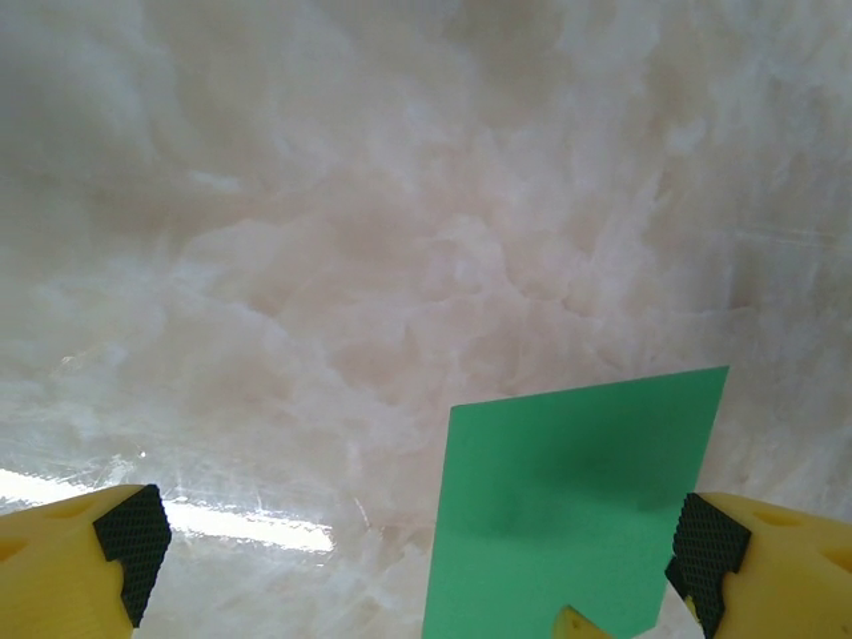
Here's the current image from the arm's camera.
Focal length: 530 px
Is the green paper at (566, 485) leftward or rightward of the gripper? Format: JSON
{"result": "right"}
Along the gripper's forward direction, how far do the fingertips have left to the green paper, in mm? Format: JSON
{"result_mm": 130}
